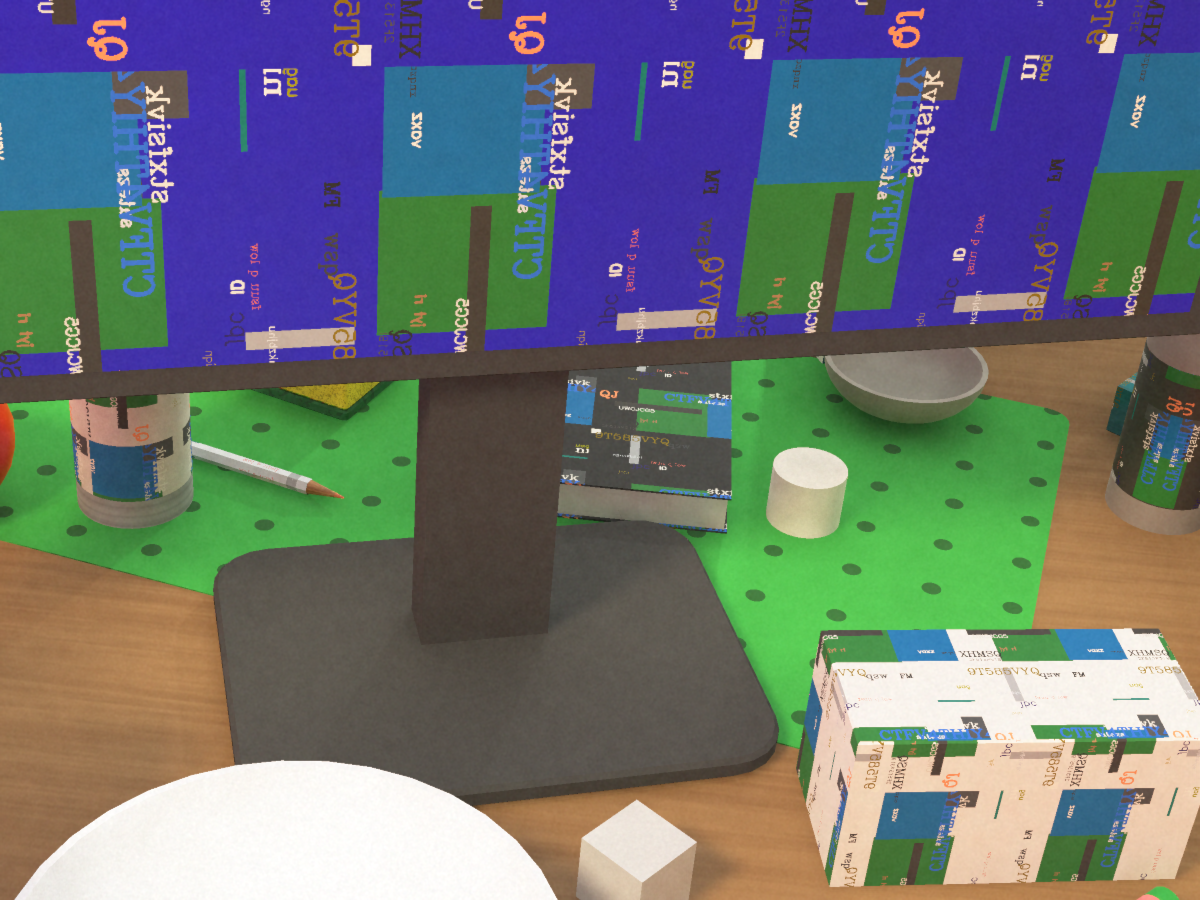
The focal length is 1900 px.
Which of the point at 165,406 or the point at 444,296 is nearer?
the point at 444,296

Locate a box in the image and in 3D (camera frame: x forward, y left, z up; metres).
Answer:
[999, 756], at (0.689, -0.145, -0.111)

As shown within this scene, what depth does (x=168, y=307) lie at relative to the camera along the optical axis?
67.8 centimetres

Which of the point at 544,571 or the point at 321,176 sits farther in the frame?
the point at 544,571

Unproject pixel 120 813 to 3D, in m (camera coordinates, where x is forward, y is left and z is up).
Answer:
(0.647, 0.163, -0.124)

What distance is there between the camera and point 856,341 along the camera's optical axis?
2.494 ft

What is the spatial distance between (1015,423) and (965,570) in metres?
0.15

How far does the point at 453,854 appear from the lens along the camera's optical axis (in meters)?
0.67

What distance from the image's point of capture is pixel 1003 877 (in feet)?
2.38

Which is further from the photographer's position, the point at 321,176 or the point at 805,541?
the point at 805,541

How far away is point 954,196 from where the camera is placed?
733mm

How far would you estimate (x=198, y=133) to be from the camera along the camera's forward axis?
645 millimetres

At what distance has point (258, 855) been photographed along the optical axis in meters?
0.68

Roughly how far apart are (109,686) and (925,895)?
0.34 meters

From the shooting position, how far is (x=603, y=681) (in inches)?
31.21

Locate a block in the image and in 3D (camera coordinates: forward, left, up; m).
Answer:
[635, 858], at (0.681, -0.013, -0.147)

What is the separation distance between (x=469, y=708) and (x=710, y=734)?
9.8 cm

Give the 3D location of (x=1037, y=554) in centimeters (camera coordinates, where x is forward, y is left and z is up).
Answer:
(91.4, -21.0, -5.0)

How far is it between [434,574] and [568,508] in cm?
13.6
